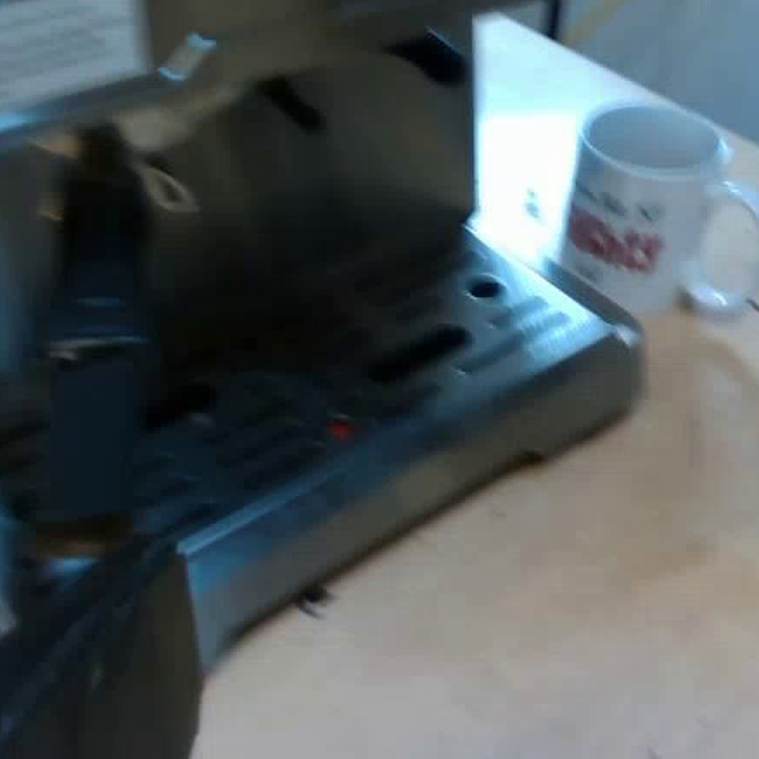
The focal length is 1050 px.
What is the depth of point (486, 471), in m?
0.457
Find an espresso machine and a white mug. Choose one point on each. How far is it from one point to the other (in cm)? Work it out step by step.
Espresso machine: at (220, 334), depth ≈ 46.2 cm
White mug: at (650, 184), depth ≈ 52.8 cm
Offset in the image plane ≈ 21.5 cm
Depth offset = 52.8 - 46.2 = 6.6 cm
Total distance = √(offset in the image plane² + depth offset²) = √(21.5² + 6.6²) = 22.5 cm
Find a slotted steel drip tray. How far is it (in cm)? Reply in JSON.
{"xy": [471, 369], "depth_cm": 45.7}
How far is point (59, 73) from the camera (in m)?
0.248
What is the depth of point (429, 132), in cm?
50.2
